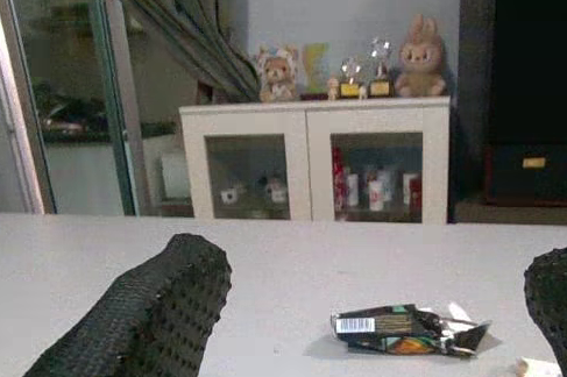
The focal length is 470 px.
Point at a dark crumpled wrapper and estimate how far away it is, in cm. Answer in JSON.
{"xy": [406, 331], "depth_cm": 35.1}
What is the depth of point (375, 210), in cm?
123.5
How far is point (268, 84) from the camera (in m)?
1.39
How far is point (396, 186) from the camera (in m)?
1.25
